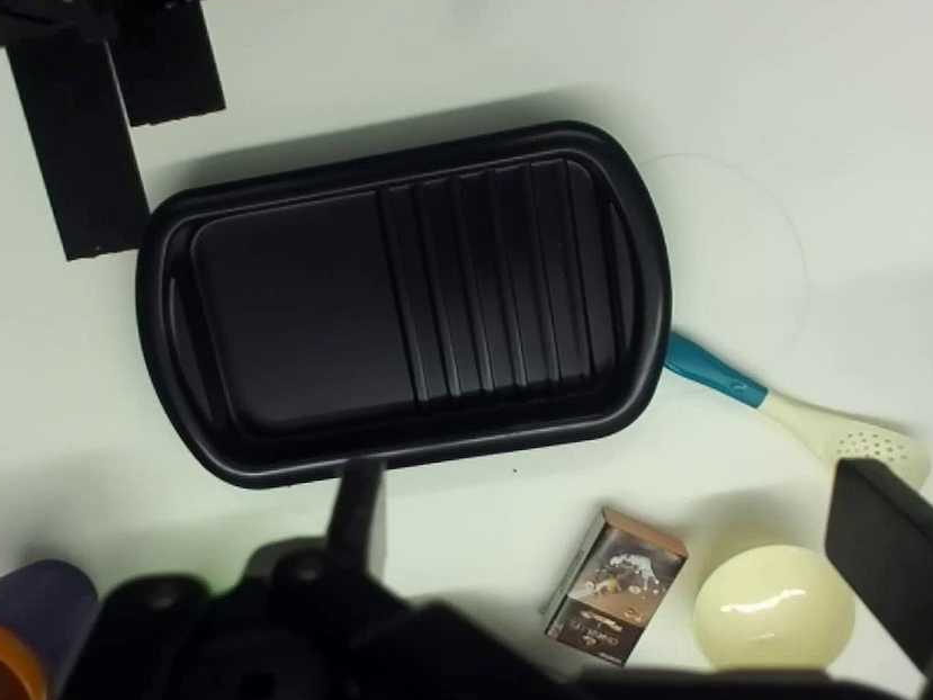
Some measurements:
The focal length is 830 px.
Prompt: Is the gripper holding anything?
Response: No, it looks empty

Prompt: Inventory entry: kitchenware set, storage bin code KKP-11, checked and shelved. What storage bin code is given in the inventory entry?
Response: KKP-11

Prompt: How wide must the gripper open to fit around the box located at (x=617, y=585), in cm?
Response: 5.1 centimeters

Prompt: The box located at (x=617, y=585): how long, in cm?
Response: 7.9 centimeters

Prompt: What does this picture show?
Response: It shows a view from above of a black ridged tray, a slotted spoon, a small box and a cream bowl on a white surface, with parts of a gripper in the foreground.

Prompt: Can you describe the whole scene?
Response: A black tray with ridges on one half lies on a white surface, with a slotted spoon, a small printed box and a cream bowl nearby. Dark gripper parts reach in along the bottom and right, and purple and orange items are partly visible at the lower left. Black strips are at the upper left.

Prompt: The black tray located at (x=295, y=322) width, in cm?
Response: 15.3 centimeters

